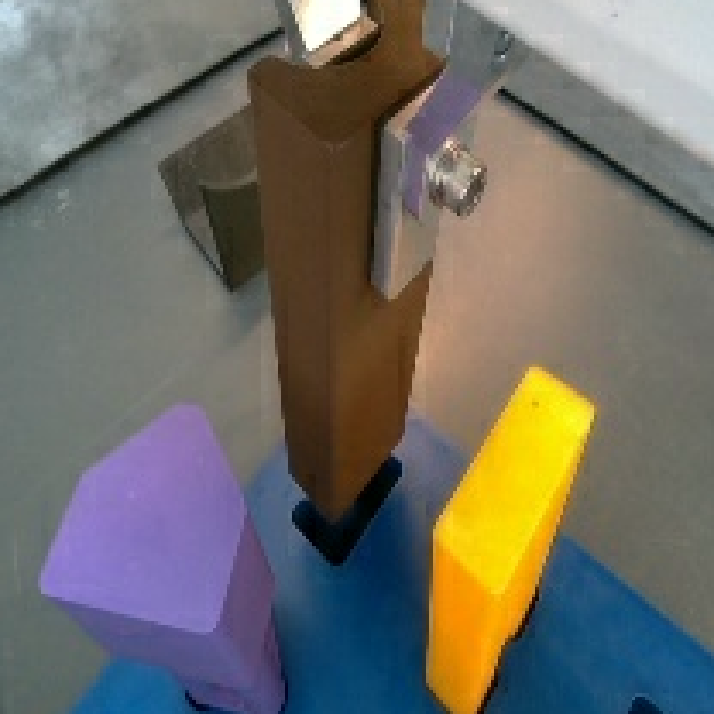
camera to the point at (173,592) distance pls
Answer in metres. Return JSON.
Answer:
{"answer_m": 0.138}
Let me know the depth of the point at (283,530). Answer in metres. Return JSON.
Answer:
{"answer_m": 0.253}
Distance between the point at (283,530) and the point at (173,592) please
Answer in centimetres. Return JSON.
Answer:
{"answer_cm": 11.7}
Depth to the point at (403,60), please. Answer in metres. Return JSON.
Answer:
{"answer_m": 0.128}
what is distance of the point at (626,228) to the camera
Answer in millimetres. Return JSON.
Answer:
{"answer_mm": 400}
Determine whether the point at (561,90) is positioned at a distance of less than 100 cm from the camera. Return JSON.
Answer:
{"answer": true}
